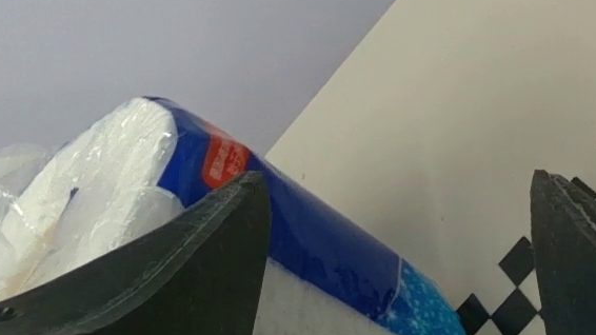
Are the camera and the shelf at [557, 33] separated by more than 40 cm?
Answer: Nope
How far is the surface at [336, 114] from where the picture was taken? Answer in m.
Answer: It's about 0.325 m away.
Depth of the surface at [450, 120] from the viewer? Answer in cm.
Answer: It's about 25.7 cm away.
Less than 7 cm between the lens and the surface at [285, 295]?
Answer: Nope
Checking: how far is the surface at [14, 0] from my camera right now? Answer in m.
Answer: Approximately 0.445 m.
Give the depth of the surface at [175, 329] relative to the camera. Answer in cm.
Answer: The surface at [175, 329] sits about 9.7 cm away.
